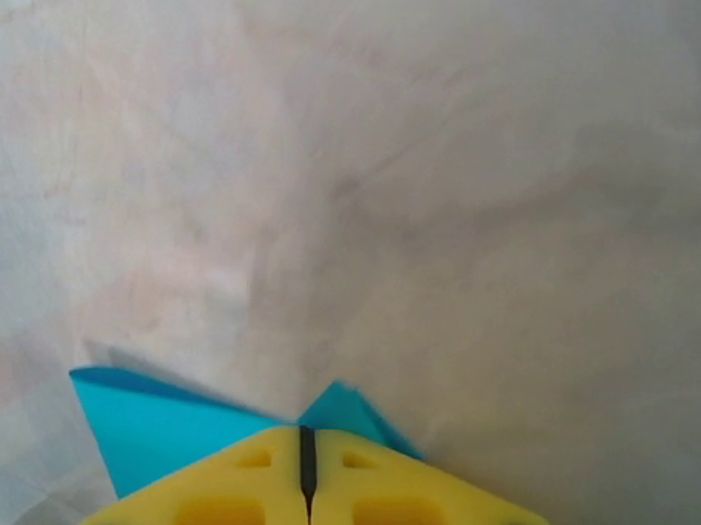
Q1. What is the true 3D distance from pixel column 462, row 431 to pixel column 657, row 407 in inches? A rough figure will do.
A1. 1

Q2. If I'm looking through this camera, how far away is pixel column 615, row 464 in inches? A rough figure will do.
A2. 3

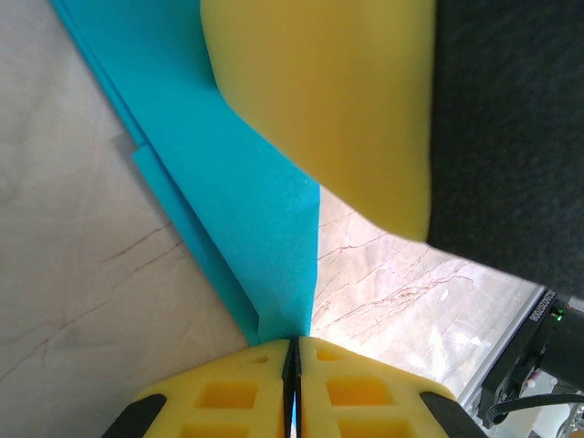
Q3. What is the true 3D distance from pixel column 564, row 92 to pixel column 176, row 280 in inches? A rough figure will do.
A3. 2

Q4. If I'm looking through this camera, how far away is pixel column 351, row 312 in inches? A rough figure will do.
A4. 4

